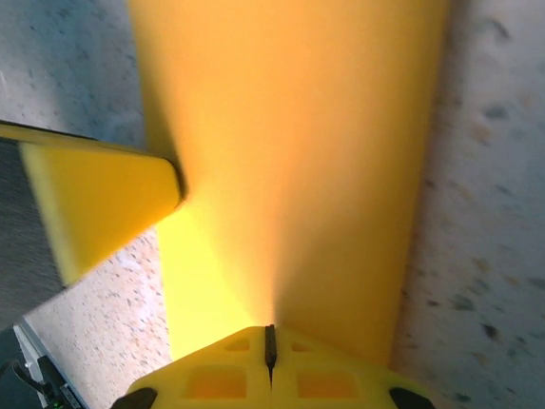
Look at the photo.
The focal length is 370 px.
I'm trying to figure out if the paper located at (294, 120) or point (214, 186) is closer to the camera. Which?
the paper located at (294, 120)
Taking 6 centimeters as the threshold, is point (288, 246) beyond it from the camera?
yes
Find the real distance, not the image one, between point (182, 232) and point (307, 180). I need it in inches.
around 2 inches
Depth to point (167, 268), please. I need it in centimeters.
around 13 centimeters
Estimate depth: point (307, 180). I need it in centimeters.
around 7 centimeters
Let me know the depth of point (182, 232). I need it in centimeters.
around 12 centimeters
